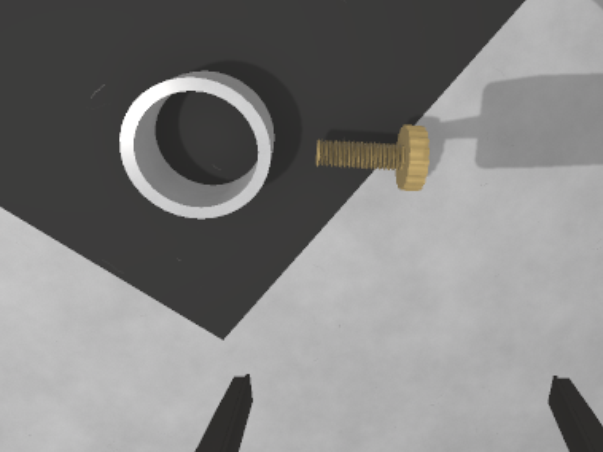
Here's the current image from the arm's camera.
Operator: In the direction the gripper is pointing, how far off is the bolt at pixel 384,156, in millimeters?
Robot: 218 mm.
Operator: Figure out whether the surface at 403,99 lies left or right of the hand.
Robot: Right.
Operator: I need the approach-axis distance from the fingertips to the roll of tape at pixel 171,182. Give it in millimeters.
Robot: 206 mm.
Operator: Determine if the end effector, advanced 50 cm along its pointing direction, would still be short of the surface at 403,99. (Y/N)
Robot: N.
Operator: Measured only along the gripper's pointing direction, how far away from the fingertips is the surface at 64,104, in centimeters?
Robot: 22.1 cm.
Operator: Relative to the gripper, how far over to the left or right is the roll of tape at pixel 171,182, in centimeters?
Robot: Left: 14.8 cm.
